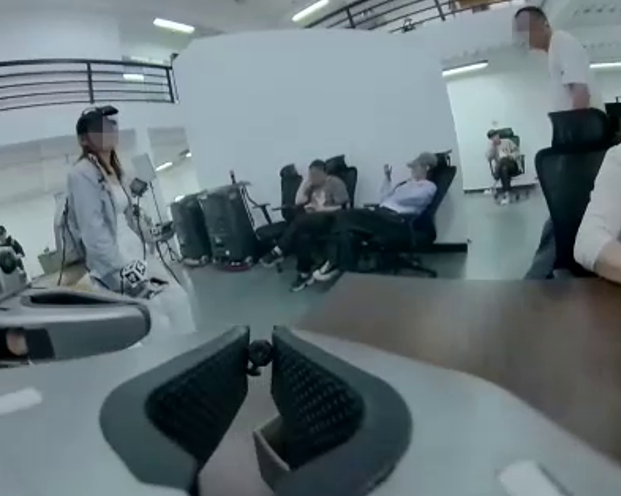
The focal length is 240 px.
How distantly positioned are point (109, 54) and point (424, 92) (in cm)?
459.0

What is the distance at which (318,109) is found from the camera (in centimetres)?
232.1

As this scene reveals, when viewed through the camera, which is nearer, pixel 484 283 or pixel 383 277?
pixel 484 283

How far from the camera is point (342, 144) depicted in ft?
7.734

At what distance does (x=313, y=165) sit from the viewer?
2.272 m

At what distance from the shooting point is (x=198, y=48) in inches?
103.42

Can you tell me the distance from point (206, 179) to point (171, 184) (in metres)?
1.427

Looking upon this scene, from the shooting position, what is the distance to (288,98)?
2.408 metres

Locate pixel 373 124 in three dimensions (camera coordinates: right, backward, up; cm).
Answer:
(65.4, -214.3, 119.1)

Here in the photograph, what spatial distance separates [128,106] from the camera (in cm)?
260.7

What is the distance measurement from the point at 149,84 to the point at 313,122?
307.6cm

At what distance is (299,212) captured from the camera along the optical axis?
257.2 centimetres

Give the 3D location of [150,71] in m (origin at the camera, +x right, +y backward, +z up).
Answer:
(-2.763, -2.907, 3.089)

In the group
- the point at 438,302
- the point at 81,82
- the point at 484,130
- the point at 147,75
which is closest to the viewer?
the point at 438,302

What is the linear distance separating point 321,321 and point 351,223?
1.483 metres

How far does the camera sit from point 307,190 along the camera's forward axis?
245.3 centimetres

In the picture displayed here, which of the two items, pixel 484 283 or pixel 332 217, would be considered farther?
pixel 332 217

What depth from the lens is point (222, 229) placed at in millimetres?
2872

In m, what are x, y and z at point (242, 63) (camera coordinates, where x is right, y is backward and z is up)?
(-0.822, -2.454, 2.392)

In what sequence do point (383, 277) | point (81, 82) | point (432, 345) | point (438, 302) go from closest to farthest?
point (432, 345) → point (438, 302) → point (383, 277) → point (81, 82)

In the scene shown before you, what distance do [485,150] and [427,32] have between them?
2.196 meters

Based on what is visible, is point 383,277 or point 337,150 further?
point 337,150

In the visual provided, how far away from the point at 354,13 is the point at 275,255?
4187mm
